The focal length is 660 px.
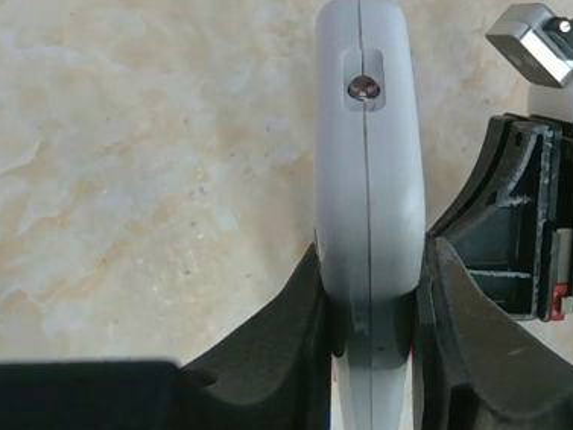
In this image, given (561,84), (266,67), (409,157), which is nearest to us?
(409,157)

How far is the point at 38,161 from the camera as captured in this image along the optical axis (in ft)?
1.087

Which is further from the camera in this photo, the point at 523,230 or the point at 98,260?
the point at 98,260

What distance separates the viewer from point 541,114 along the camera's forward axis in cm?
33.5

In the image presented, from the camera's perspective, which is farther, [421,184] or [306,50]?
[306,50]

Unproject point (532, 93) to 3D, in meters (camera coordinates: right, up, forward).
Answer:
(0.135, 0.066, 0.341)

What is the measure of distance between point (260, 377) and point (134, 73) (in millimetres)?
304

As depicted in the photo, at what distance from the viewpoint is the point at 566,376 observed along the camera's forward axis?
82mm

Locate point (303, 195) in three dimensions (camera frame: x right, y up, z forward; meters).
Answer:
(0.011, 0.013, 0.404)

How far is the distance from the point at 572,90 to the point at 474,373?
0.874 ft

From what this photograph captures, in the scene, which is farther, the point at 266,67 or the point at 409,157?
the point at 266,67

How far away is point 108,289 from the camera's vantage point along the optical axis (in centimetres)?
34.2

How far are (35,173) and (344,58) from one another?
0.254m

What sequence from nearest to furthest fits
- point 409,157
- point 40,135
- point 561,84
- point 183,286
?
1. point 409,157
2. point 561,84
3. point 40,135
4. point 183,286

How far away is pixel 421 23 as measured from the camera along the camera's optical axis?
473 millimetres

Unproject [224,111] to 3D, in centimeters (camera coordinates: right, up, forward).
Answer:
(-3.5, 6.0, 38.4)

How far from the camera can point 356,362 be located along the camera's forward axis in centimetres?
12.4

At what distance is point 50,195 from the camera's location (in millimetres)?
333

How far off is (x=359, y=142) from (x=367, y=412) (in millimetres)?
61

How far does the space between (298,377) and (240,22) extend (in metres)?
0.342

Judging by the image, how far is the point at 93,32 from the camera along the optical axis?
0.351m

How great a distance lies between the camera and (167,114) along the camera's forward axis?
0.367 metres

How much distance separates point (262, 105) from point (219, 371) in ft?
1.065
